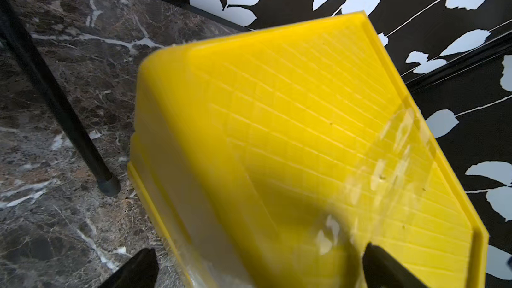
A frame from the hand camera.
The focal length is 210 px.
Would you say the yellow box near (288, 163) is left or right of the gripper? -> right
How far away along the pointing direction is the yellow box from the gripper fingertips in cm? -> ~1.5 cm
